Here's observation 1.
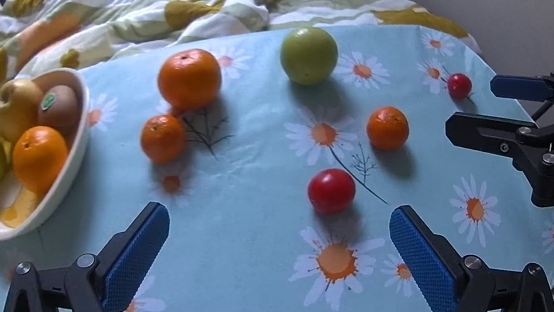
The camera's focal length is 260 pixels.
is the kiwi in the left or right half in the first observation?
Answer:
Left
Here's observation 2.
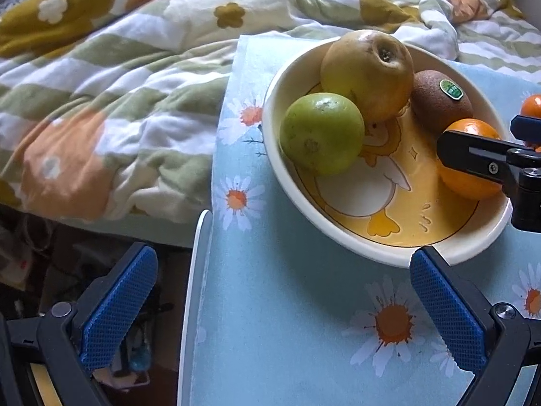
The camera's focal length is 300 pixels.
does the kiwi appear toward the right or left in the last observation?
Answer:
Right
